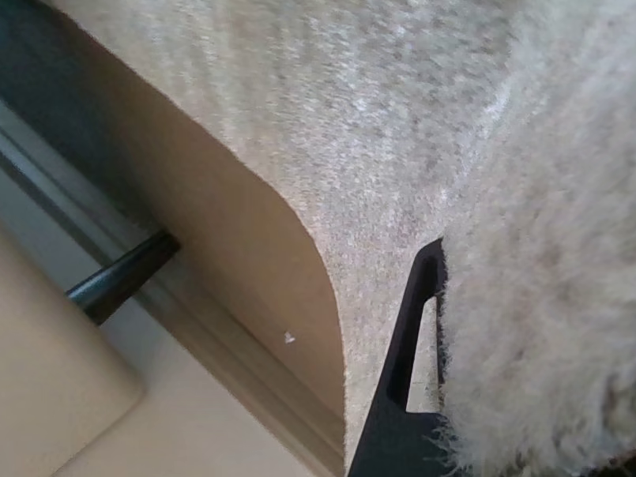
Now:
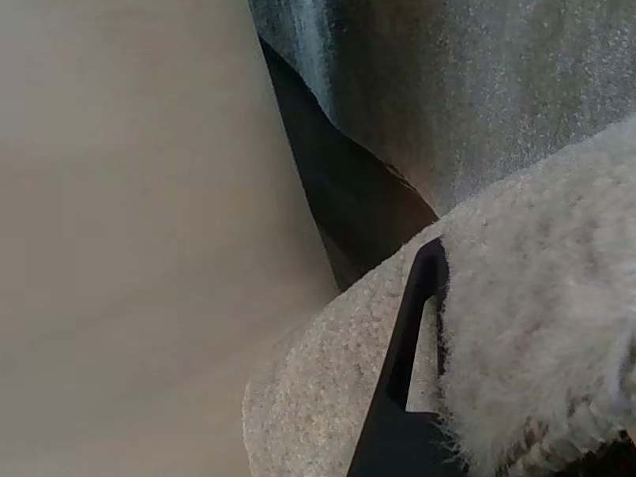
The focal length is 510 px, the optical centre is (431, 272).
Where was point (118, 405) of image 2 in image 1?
out of view
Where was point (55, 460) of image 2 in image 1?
out of view
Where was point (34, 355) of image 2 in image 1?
out of view
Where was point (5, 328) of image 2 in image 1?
out of view
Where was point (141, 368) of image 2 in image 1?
out of view
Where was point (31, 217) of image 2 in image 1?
out of view
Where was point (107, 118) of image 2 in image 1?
out of view
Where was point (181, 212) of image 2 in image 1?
out of view
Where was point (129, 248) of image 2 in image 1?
out of view
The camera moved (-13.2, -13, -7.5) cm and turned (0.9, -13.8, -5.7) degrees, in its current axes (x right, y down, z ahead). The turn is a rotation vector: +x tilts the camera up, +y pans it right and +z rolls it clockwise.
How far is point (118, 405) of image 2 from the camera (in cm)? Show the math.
Match in image 1: out of view, so can't triangulate
Depth by eye ≈ 29.9 cm
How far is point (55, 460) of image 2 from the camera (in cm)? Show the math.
Match in image 1: out of view, so can't triangulate
Depth by eye ≈ 30.0 cm
